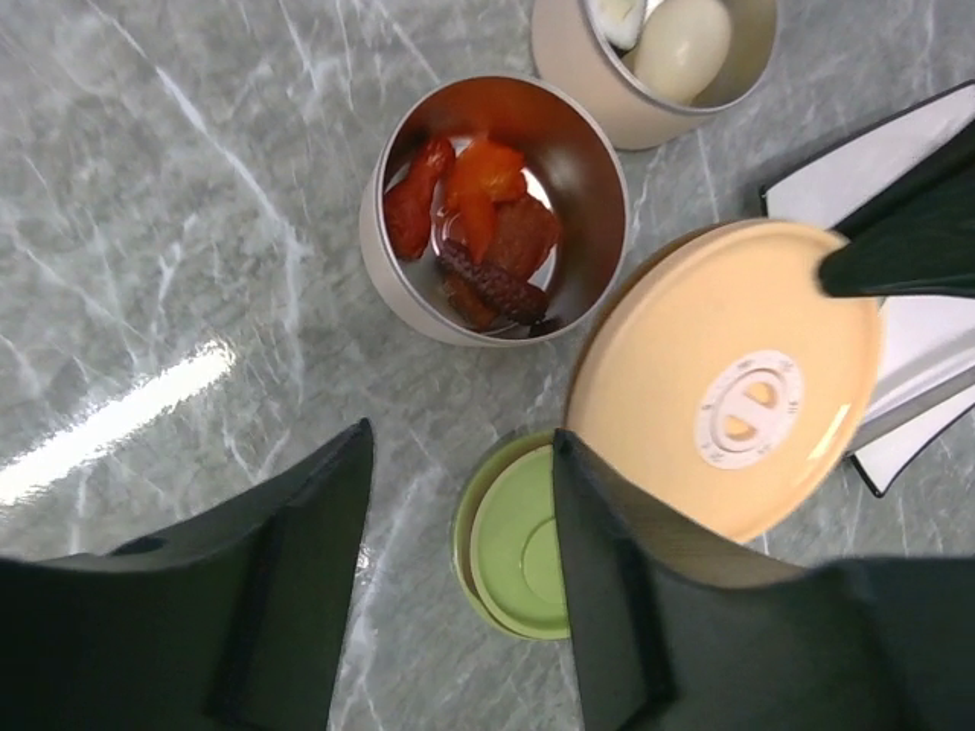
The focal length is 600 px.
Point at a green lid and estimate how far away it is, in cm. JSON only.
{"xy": [515, 567], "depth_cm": 31.3}
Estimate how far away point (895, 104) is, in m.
0.421
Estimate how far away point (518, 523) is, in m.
0.313
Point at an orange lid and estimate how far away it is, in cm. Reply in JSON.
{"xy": [725, 376], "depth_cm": 18.6}
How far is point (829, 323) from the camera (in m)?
0.189
